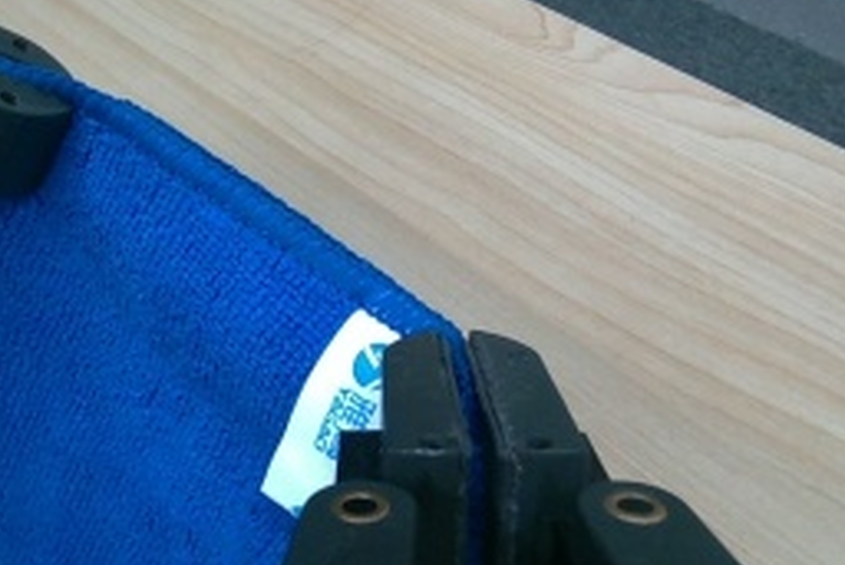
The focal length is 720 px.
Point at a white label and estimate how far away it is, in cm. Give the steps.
Location: (341, 394)
Endpoints: (282, 504), (388, 328)
Apparent size = sqrt((388 - 282)**2 + (504 - 328)**2) = 205 px
Actual size ~ 2.8 cm
Distance from the camera = focal length * actual size / apparent size = 720 * 2.8 / 205 = 9.8 cm
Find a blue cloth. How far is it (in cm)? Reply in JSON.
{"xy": [127, 305], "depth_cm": 13.4}
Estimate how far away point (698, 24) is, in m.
1.216
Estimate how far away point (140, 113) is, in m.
0.134
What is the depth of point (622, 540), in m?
0.064
